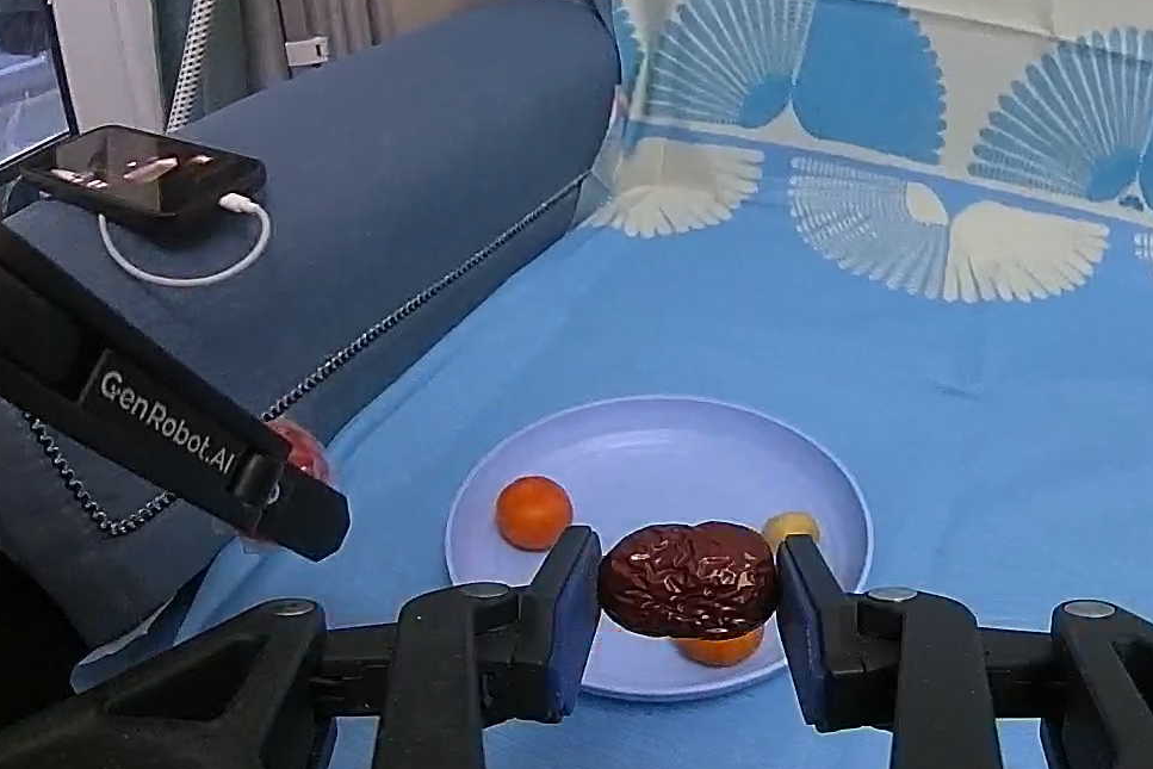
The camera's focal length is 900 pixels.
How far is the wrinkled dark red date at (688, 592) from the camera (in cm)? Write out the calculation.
Physical size ≈ 1.8 cm
Edge pixels: (688, 525), (688, 637)
Size in the image = 637 − 525 = 112 px
Distance from the camera = focal length × physical size ÷ size in the image = 900 × 1.8 ÷ 112 = 14.5 cm
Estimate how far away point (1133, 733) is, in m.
0.064
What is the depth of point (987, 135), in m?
0.710
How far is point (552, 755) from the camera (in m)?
0.328
